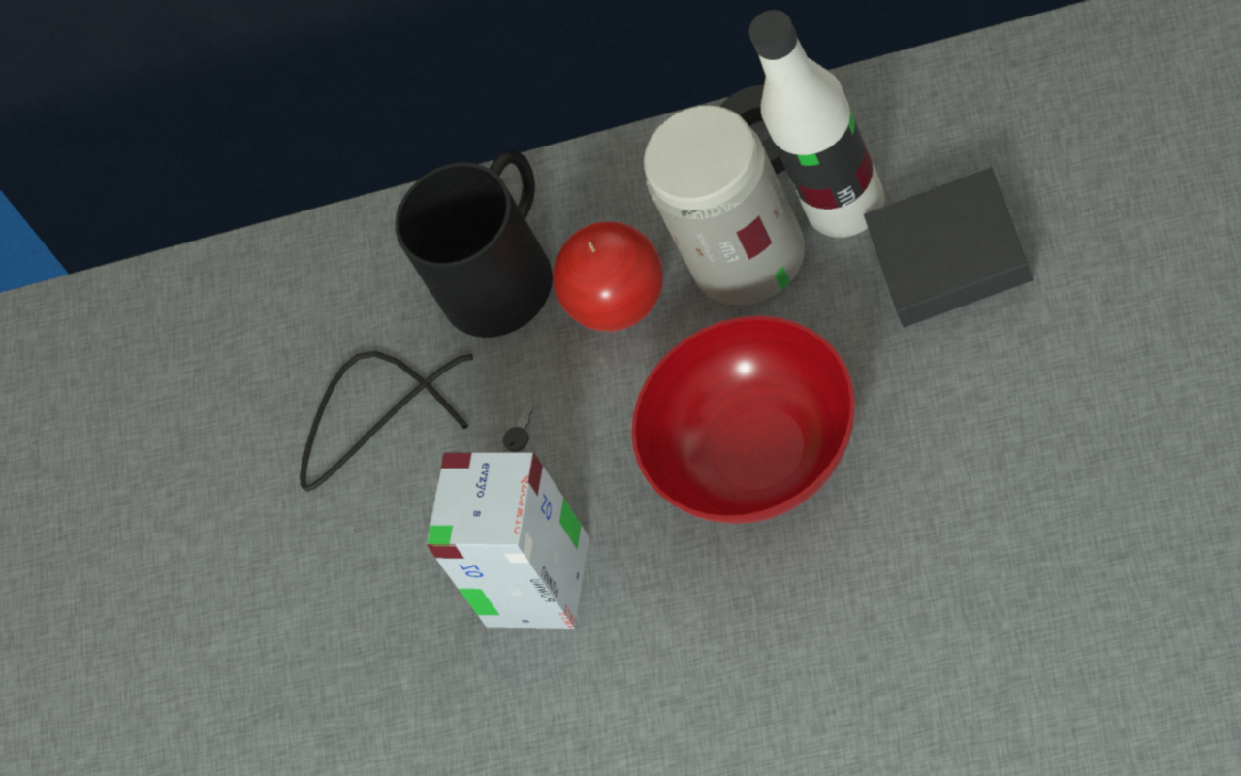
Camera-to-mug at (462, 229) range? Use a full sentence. The range from the camera to the mug at (462, 229) is 2.65 m.
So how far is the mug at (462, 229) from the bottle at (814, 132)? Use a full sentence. The distance separating the mug at (462, 229) and the bottle at (814, 132) is roughly 0.32 m.
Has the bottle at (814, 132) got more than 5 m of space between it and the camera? No
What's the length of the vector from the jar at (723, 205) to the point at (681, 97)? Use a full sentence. The segment joining the jar at (723, 205) and the point at (681, 97) has a length of 0.70 m.
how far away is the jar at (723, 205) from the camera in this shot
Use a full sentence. In camera coordinates, the jar at (723, 205) has a depth of 2.47 m.
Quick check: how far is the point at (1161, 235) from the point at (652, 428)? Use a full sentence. The point at (652, 428) lies at a distance from the point at (1161, 235) of about 0.39 m.
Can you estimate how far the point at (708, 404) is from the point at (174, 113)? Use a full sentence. The distance from the point at (174, 113) to the point at (708, 404) is 0.75 m.
